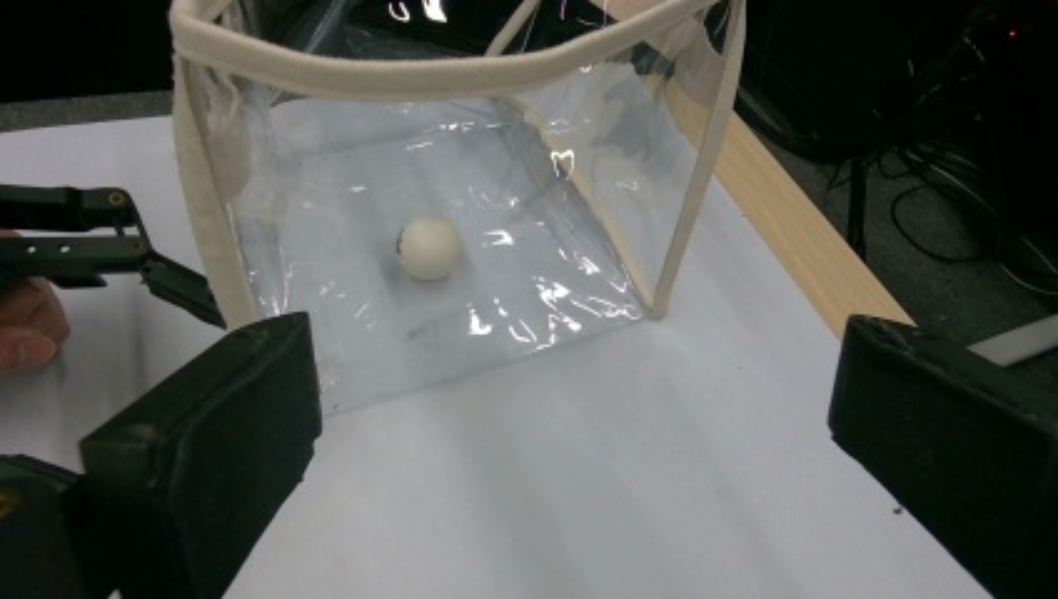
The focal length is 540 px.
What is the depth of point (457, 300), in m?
0.35
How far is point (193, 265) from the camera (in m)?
0.33
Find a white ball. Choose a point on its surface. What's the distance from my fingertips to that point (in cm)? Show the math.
Where the fingertips would meet: at (570, 330), depth ≈ 11.2 cm
White ball: at (427, 243), depth ≈ 35.1 cm
Forward = object depth - fingertip depth = 35.1 - 11.2 = 23.9 cm
Right of the fingertips ≈ -7.4 cm
Down from the fingertips ≈ -4.2 cm
Straight-line distance = √(forward² + right² + down²) = √(23.9² + (-7.4)² + (-4.2)²) = 25.4 cm
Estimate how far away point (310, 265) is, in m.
0.35
